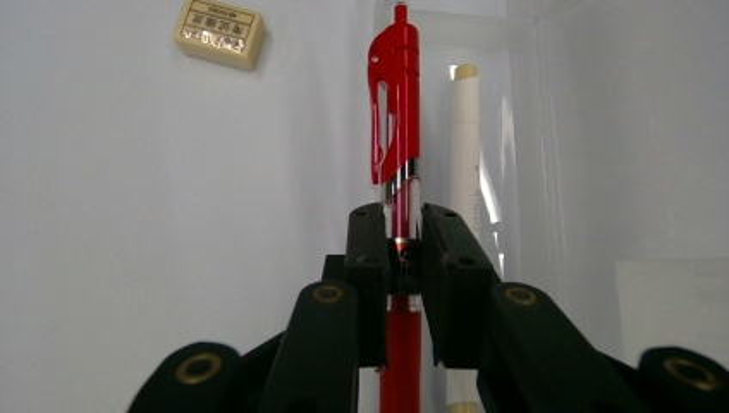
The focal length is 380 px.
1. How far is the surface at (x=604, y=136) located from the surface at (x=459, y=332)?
Around 0.15 m.
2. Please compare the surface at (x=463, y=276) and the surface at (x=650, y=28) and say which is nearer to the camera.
Pretty sure it's the surface at (x=463, y=276).
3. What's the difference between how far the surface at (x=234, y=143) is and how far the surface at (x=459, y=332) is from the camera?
Just about 0.09 m.
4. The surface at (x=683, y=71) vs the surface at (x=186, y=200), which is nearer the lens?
the surface at (x=186, y=200)
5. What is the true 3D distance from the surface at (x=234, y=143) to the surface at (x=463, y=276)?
The distance is about 0.13 m.
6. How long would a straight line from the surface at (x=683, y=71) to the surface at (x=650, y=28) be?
Looks like 0.03 m.
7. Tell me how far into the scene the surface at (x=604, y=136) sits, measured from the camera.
Maybe 0.18 m.
